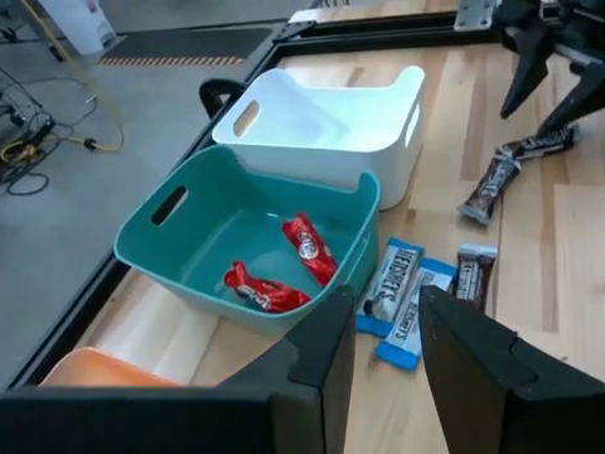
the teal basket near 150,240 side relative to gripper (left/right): Left
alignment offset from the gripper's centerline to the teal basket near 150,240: Left: 18.9cm, down: 7.6cm
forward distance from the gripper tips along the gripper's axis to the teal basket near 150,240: 24.1cm
